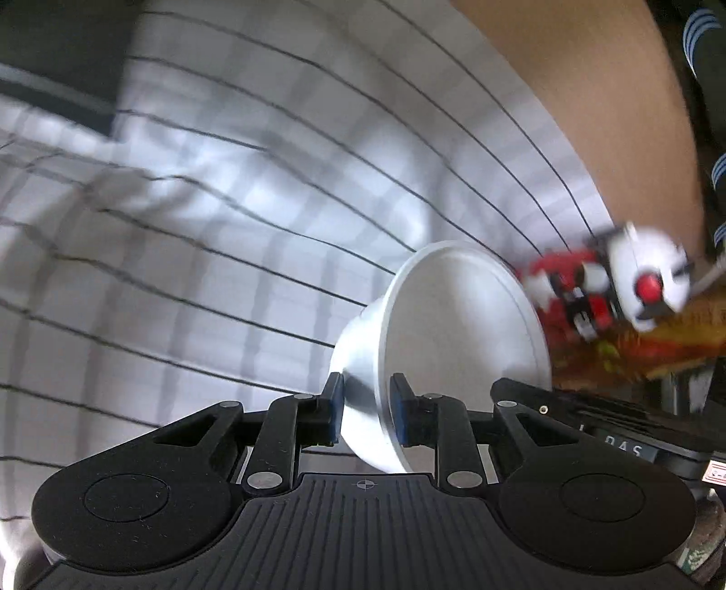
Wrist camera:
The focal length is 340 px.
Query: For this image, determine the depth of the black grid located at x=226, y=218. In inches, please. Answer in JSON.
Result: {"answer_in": 7.9}
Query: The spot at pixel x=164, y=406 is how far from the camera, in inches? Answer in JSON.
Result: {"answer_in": 6.5}
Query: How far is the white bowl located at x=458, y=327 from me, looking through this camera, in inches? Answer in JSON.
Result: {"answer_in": 7.9}
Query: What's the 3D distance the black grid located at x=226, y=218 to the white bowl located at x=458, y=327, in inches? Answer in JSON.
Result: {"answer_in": 6.4}
